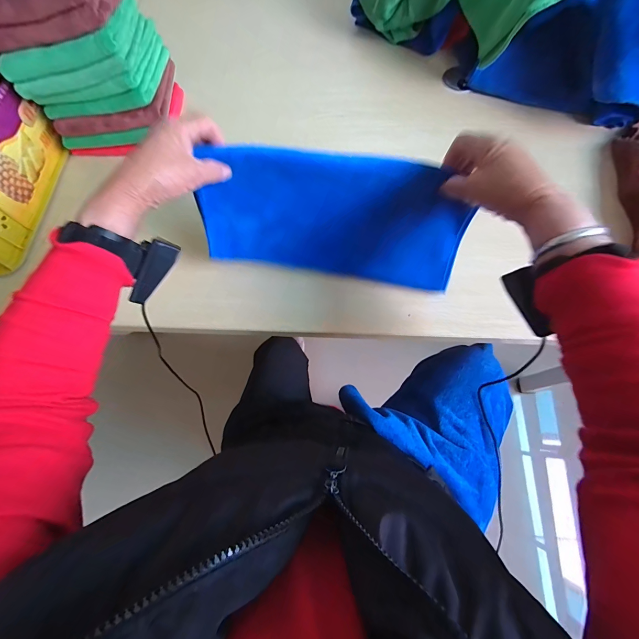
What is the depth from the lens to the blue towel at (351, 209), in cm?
39.9
